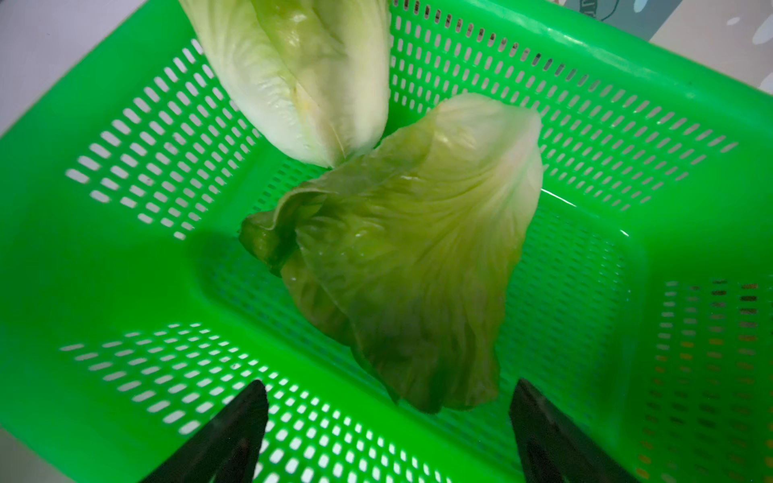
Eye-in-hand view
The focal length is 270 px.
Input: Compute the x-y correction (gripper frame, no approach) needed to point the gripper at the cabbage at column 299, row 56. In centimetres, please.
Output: The alignment correction needed for the cabbage at column 299, row 56 in gripper coordinates is 4.5 cm left and 10.3 cm up.
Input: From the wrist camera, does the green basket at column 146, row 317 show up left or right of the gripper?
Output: Left for the green basket at column 146, row 317.
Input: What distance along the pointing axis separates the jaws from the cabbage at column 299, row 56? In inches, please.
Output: I'd say 3.6 in.
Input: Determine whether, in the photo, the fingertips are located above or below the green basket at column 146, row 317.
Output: In the photo, the fingertips are below the green basket at column 146, row 317.
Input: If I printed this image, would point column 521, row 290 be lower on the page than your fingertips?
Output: No.
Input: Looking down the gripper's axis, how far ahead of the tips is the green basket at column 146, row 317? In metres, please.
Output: Around 0.050 m to go.
